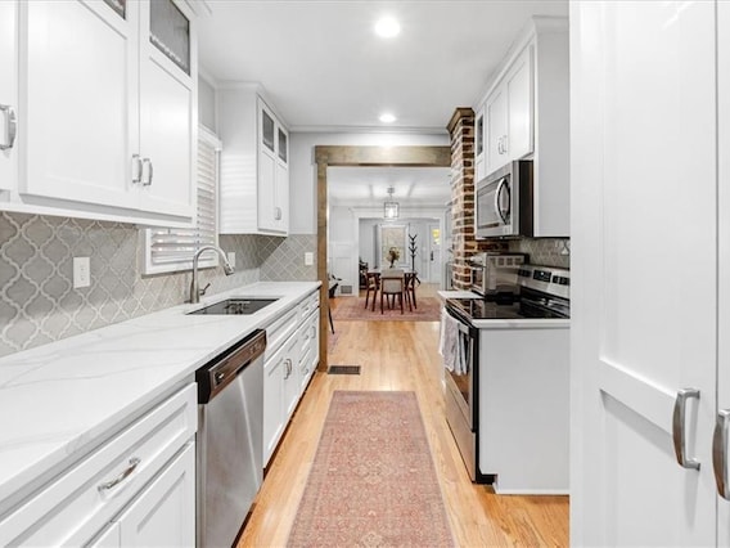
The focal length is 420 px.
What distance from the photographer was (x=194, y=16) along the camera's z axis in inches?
80.3

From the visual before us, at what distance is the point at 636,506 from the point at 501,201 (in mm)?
1839

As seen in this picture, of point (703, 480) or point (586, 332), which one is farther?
point (586, 332)

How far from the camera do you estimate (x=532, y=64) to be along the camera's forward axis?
89.5 inches

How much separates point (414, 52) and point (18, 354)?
2476mm

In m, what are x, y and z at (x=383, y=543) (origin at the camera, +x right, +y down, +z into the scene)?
(0.08, 1.13, 1.77)

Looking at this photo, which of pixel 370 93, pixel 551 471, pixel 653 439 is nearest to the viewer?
pixel 653 439

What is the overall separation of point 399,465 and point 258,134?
254 cm

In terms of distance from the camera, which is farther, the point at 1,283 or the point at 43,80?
the point at 1,283

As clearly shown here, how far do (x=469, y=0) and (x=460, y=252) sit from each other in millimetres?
2019

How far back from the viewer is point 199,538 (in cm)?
137

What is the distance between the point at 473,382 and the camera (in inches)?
85.4

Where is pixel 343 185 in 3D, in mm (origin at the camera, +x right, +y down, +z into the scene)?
(-404, -1709, 8199)

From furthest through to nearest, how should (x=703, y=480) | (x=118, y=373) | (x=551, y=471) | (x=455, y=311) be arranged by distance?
(x=455, y=311), (x=551, y=471), (x=118, y=373), (x=703, y=480)

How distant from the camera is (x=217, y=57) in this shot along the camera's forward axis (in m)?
2.75

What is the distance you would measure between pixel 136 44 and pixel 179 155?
0.44 m

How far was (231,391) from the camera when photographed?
5.29 ft

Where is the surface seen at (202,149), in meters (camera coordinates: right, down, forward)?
(-1.12, -0.86, 2.96)

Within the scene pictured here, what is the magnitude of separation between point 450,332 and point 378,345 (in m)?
2.95

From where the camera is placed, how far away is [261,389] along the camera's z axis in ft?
6.65

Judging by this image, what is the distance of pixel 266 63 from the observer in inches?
112

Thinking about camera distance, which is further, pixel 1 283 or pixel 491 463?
pixel 491 463

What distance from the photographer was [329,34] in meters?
2.41
